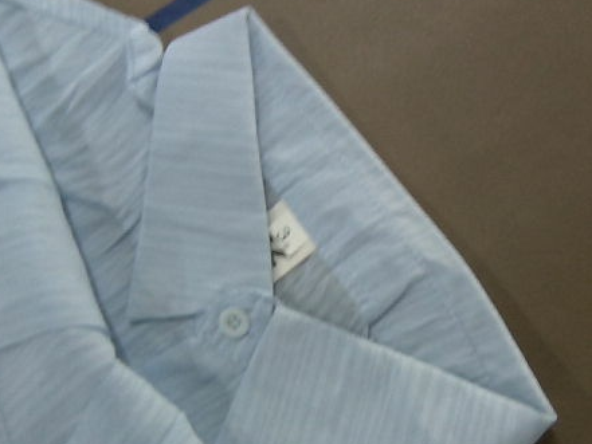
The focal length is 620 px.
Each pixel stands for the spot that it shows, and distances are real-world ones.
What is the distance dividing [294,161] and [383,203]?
0.131 ft

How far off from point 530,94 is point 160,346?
0.18 m

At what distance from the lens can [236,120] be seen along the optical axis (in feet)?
0.84

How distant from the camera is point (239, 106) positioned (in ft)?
0.85

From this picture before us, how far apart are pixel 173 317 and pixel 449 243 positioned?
0.11 m

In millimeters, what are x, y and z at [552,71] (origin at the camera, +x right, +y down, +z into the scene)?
(99, -58, 237)

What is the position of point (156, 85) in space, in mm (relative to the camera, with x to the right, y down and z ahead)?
(-59, -58, 270)

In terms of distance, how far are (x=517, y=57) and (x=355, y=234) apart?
9.5 centimetres

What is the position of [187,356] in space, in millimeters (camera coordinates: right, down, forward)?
(-43, 53, 246)

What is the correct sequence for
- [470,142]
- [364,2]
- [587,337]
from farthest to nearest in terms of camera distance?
[364,2]
[470,142]
[587,337]

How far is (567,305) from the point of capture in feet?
0.72

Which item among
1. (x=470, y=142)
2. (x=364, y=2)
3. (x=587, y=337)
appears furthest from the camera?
(x=364, y=2)

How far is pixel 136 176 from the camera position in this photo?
0.870 feet

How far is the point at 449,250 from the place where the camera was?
0.23m

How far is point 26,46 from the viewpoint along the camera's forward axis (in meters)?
0.28

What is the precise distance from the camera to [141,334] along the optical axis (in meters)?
0.25

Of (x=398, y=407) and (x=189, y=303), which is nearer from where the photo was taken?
(x=398, y=407)

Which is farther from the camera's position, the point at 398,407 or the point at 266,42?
the point at 266,42

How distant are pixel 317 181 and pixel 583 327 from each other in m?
0.11

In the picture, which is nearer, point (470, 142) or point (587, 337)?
point (587, 337)

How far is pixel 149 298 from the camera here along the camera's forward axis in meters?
0.25

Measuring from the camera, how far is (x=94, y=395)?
0.803 feet
